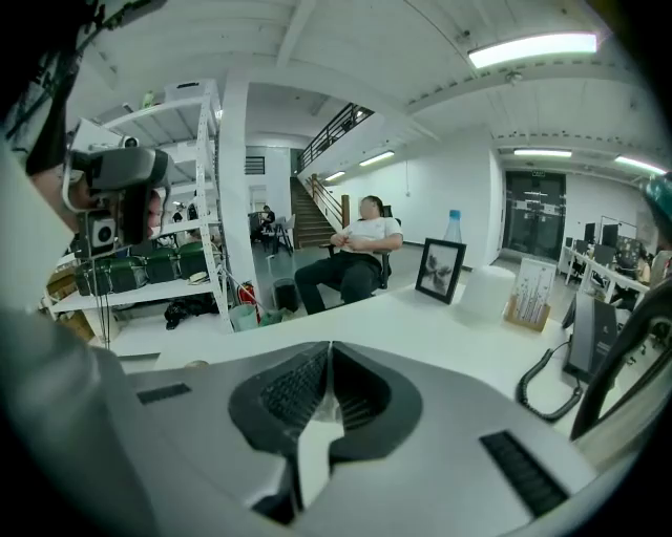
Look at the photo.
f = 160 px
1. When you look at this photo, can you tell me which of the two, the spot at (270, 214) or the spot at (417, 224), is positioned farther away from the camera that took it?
spot at (270, 214)
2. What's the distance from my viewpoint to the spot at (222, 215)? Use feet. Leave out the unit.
4
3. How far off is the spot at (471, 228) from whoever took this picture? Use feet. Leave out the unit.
8
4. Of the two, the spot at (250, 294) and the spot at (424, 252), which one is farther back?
spot at (250, 294)
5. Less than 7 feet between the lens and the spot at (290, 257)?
No.
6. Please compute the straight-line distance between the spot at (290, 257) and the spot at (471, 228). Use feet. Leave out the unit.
12
